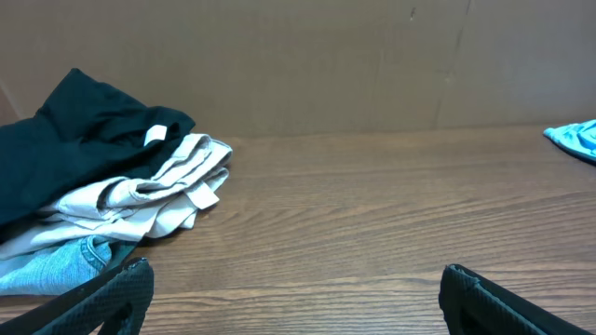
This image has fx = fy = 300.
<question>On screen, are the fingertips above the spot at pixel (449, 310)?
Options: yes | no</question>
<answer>yes</answer>
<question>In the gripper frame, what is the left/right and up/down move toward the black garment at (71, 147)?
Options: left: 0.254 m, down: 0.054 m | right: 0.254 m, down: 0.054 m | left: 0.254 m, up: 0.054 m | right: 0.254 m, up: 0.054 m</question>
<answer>left: 0.254 m, down: 0.054 m</answer>
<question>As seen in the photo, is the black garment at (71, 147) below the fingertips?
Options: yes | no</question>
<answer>no</answer>
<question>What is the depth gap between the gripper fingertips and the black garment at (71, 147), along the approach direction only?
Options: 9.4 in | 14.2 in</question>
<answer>9.4 in</answer>
